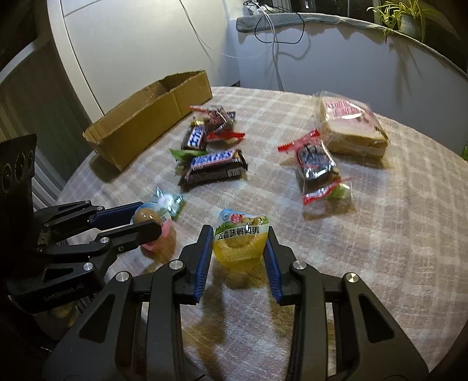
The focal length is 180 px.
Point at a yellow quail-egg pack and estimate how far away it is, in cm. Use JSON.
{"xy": [241, 239], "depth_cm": 11.1}
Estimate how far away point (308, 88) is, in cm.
61.8
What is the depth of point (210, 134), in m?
0.21
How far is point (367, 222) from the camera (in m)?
0.13
